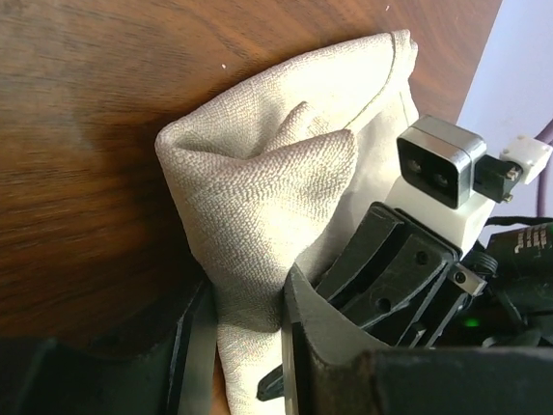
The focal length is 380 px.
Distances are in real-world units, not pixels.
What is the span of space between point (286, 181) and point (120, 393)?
0.07m

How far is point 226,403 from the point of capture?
21.0 centimetres

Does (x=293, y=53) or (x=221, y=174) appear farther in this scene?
(x=293, y=53)

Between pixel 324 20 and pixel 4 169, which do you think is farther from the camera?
pixel 324 20

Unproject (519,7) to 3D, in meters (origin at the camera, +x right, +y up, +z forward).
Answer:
(0.375, 0.309, 0.578)

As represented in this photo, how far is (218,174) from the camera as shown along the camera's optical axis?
3.97 inches

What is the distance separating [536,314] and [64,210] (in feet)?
0.92

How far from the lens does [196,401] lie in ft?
0.31

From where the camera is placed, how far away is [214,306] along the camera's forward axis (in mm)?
123

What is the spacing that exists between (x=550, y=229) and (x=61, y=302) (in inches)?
10.39

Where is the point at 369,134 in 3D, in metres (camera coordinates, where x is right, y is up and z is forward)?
(0.059, 0.047, 0.242)

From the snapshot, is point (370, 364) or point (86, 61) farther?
point (86, 61)

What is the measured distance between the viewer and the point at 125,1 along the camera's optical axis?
84mm

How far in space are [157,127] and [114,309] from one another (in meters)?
0.06

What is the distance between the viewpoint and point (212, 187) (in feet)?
0.33

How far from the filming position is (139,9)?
87mm

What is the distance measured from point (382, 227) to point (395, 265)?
0.083 feet

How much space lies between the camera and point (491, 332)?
26.2 centimetres

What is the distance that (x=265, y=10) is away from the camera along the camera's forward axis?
0.406 ft

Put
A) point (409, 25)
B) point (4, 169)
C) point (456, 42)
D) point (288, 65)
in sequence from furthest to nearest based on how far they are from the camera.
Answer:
point (456, 42)
point (409, 25)
point (288, 65)
point (4, 169)

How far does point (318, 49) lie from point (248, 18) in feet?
0.15

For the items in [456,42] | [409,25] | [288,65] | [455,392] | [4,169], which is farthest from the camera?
[456,42]

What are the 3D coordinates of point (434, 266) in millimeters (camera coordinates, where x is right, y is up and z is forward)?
(83, -31, 198)
